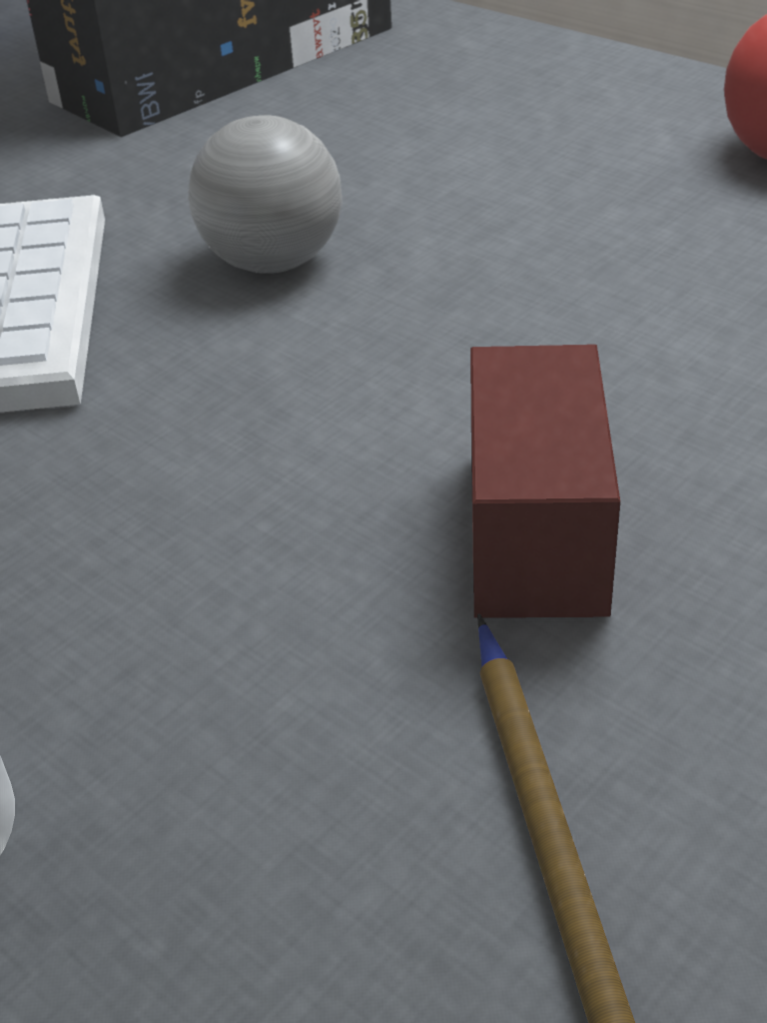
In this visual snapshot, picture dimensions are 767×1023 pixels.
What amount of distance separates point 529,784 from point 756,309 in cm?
23.2

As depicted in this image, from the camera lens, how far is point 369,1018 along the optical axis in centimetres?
26.6

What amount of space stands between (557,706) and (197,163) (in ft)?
0.824

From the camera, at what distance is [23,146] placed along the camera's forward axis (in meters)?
0.595

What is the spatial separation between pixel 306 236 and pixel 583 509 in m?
0.192

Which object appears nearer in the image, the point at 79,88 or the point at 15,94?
the point at 79,88

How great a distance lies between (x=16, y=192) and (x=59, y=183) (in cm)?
1.9

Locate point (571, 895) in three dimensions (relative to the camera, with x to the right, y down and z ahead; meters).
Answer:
(0.040, 0.081, 0.275)

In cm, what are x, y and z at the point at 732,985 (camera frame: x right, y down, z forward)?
(7.1, 9.7, 26.8)

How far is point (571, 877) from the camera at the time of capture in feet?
0.914

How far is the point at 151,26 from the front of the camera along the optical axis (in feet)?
1.906

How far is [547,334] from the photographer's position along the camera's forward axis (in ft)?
1.493

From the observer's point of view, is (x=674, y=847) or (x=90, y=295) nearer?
(x=674, y=847)

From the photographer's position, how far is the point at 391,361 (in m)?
0.447

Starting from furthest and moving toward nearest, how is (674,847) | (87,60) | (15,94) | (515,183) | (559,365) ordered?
1. (15,94)
2. (87,60)
3. (515,183)
4. (559,365)
5. (674,847)

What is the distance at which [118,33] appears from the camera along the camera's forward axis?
0.571 metres

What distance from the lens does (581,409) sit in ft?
1.152
